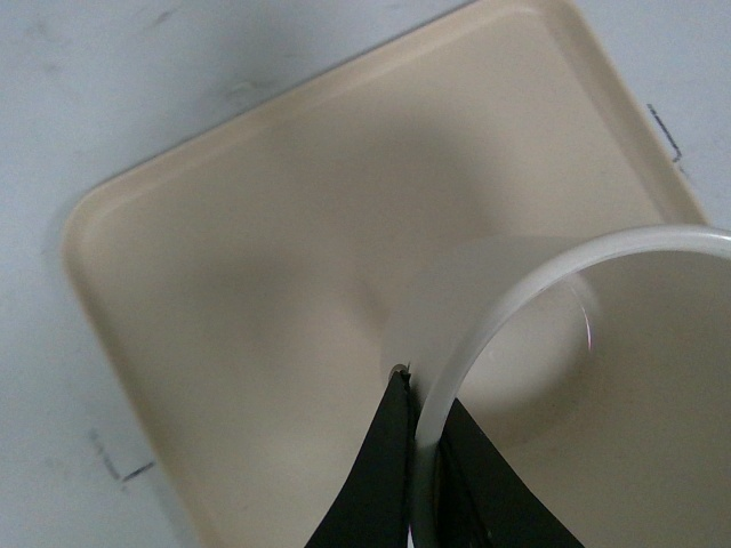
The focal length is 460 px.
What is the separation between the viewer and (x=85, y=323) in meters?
0.225

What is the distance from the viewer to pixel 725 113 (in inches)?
9.64

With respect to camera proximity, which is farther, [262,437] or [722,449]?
[262,437]

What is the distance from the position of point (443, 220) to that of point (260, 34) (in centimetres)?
14.2

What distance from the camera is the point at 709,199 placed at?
240 mm

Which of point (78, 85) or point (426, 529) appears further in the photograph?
point (78, 85)

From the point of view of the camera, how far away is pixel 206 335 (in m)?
0.228

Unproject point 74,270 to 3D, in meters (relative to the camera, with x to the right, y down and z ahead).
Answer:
(-0.146, -0.005, 0.227)

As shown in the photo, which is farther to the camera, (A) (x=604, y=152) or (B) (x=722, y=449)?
(A) (x=604, y=152)

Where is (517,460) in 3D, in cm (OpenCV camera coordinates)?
(5.6, 6.6, 16.6)

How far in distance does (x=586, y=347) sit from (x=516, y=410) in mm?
35

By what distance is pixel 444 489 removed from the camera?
0.250 feet

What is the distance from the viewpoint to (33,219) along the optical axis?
22.9 centimetres

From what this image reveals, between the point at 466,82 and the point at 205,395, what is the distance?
214 mm

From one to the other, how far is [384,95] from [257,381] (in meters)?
0.164

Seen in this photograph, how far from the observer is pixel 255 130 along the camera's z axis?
0.239 meters

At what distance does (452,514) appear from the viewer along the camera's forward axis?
2.85 inches
